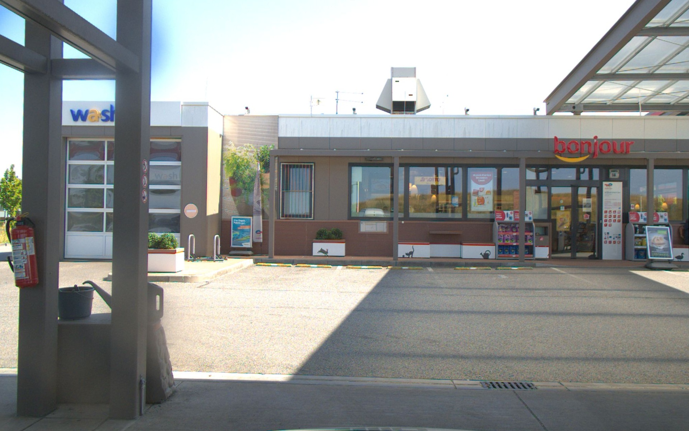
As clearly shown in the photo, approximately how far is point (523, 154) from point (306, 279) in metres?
7.69

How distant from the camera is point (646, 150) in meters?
18.3

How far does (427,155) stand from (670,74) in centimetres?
681

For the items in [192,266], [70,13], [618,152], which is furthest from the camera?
[618,152]

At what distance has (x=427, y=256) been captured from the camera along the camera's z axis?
59.3 feet

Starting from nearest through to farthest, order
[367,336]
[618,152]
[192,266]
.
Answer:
[367,336] → [192,266] → [618,152]

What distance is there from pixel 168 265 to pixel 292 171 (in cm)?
936

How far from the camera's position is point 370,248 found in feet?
60.8

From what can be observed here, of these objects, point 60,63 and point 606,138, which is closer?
point 60,63

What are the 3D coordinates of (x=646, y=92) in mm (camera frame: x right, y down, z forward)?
(9406, -3621, 18400)

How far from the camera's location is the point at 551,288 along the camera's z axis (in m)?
12.2

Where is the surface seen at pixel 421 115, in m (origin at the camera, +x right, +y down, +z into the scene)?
(2.29, -2.96, 18.59)

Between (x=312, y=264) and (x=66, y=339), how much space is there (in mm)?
11640

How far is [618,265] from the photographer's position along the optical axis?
54.7ft

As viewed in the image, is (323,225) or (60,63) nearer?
(60,63)

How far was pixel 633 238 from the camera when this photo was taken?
17.8 m

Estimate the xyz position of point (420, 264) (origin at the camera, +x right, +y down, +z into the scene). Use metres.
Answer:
(2.03, 1.45, 16.79)

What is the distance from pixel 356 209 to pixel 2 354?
13391 millimetres

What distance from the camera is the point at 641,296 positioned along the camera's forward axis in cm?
1113

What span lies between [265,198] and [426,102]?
22.8ft

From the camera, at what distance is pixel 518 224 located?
18223mm

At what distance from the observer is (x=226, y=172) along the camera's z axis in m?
18.8

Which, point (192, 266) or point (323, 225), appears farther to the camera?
point (323, 225)
